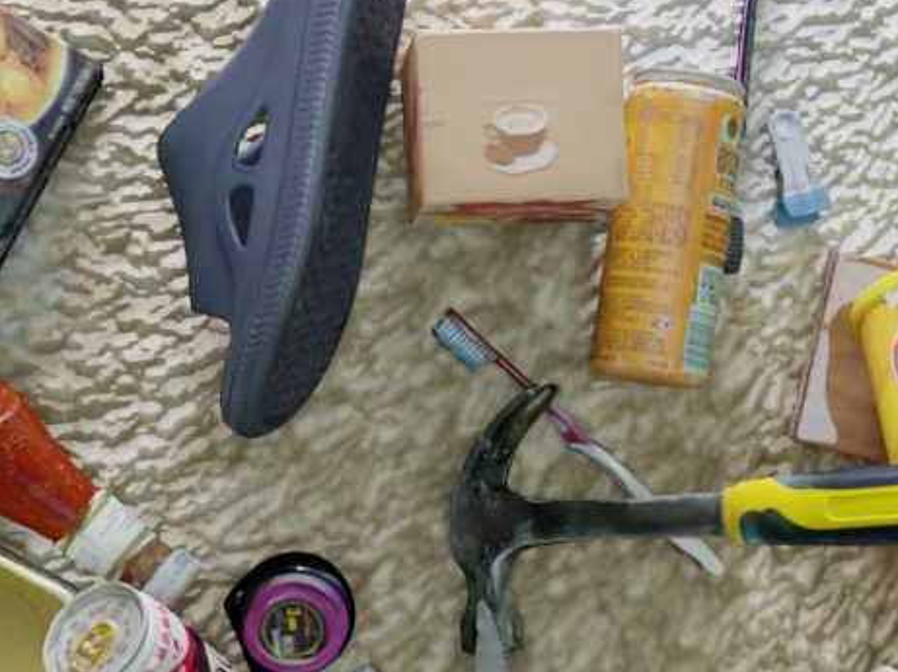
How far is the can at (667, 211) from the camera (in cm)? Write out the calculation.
Edges: (693, 71), (649, 385)
Actual size across the view: about 15.1 cm
Size in the image = sqrt((693 - 649)^2 + (385 - 71)^2) = 317 px
Focal length: about 1790 px
Depth = focal length * actual size / size in the image = 1790 * 15.1 / 317 = 85.3 cm
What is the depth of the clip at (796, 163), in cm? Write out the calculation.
Edges: (790, 109), (800, 226)
Actual size across the view: about 5.8 cm
Size in the image = sqrt((800 - 790)^2 + (226 - 109)^2) = 117 px
Depth = focal length * actual size / size in the image = 1790 * 5.8 / 117 = 88.7 cm
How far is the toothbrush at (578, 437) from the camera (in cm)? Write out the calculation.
Edges: (437, 318), (722, 577)
Actual size across the view: about 18.7 cm
Size in the image = sqrt((722 - 437)^2 + (577 - 318)^2) = 385 px
Depth = focal length * actual size / size in the image = 1790 * 18.7 / 385 = 86.9 cm
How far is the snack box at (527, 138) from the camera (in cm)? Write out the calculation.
Edges: (403, 125), (624, 125)
Actual size across the view: about 10.1 cm
Size in the image = 624 - 403 = 221 px
Depth = focal length * actual size / size in the image = 1790 * 10.1 / 221 = 81.8 cm
